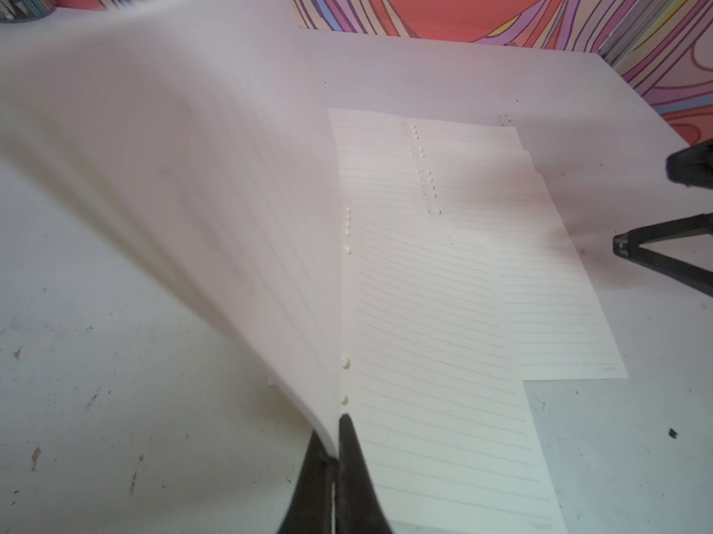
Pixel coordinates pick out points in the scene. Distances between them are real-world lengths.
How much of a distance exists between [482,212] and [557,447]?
0.196 meters

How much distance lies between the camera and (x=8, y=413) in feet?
0.520

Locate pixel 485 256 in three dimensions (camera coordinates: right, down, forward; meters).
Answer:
(0.120, -0.010, 0.294)

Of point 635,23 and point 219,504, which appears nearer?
point 219,504

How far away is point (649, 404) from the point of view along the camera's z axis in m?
0.265

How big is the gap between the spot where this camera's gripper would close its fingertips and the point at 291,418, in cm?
11.4

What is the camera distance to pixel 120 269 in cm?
21.0

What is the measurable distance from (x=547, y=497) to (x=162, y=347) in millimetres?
275

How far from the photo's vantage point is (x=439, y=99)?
40.8 cm

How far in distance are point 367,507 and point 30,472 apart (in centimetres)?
21.1

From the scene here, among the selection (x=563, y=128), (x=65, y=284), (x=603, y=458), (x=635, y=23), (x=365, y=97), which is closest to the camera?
(x=65, y=284)

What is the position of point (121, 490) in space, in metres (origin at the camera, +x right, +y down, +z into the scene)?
(-0.132, 0.117, 0.157)

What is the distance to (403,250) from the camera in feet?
0.902

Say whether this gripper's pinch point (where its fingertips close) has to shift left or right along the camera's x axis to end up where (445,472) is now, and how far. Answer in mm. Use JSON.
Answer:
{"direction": "right", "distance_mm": 66}

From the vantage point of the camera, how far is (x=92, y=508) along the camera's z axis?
15.1cm

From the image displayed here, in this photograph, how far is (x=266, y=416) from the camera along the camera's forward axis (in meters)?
0.191

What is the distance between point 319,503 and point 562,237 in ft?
1.162

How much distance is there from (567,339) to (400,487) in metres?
0.187

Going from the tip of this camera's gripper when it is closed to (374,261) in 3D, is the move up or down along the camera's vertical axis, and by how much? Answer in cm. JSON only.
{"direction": "up", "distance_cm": 5.4}

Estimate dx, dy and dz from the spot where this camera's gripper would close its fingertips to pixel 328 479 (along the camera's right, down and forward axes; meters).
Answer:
(0.002, -0.004, -0.027)

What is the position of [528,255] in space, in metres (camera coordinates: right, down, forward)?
(0.165, -0.011, 0.307)

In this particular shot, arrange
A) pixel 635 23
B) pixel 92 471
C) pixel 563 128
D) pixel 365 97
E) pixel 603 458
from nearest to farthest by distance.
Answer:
1. pixel 92 471
2. pixel 603 458
3. pixel 365 97
4. pixel 563 128
5. pixel 635 23

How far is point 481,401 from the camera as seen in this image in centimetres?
23.1

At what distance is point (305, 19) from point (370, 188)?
33.0 centimetres

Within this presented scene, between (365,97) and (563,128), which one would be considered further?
(563,128)

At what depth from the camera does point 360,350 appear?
226mm
